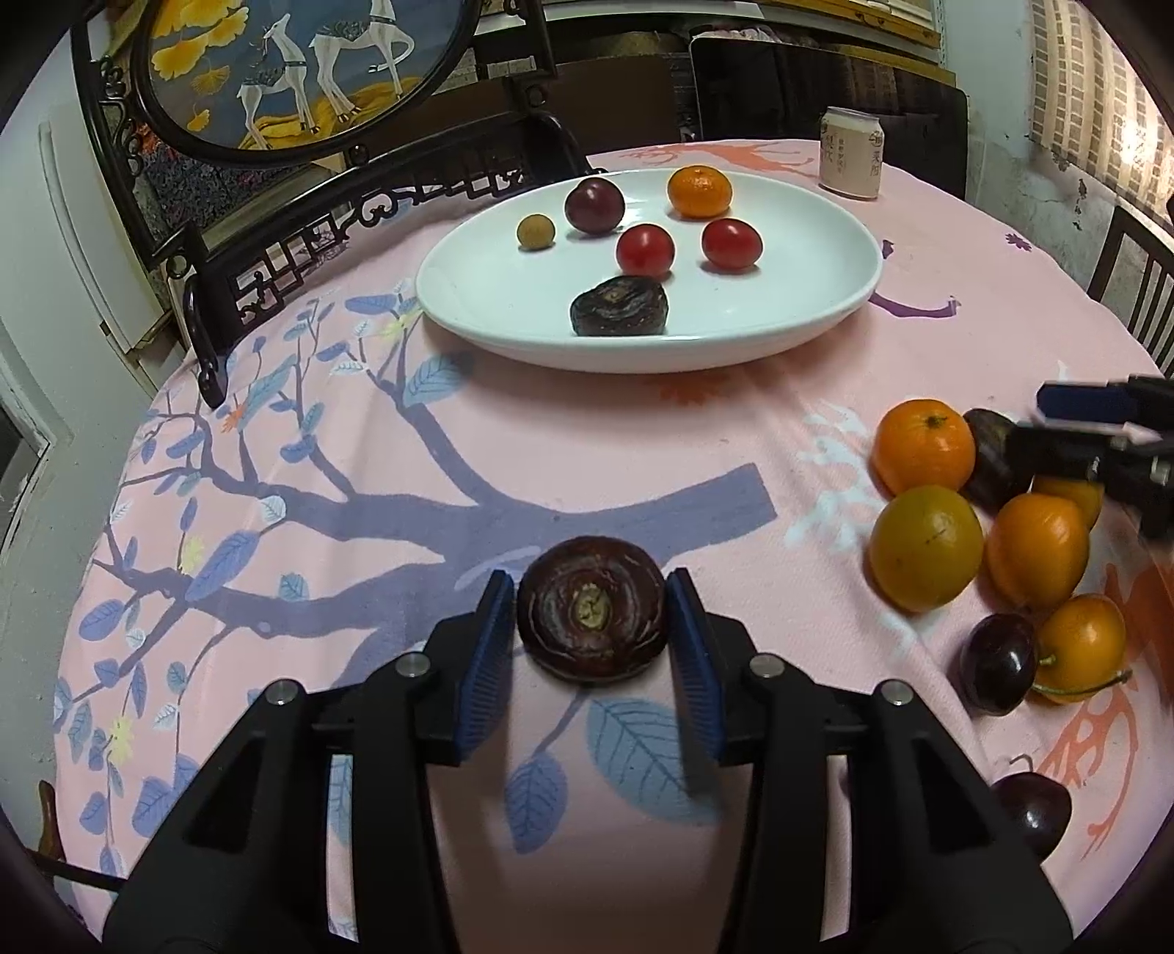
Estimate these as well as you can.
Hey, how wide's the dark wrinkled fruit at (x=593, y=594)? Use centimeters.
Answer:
3.7 centimeters
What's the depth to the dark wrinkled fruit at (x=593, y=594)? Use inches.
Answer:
4.3 inches
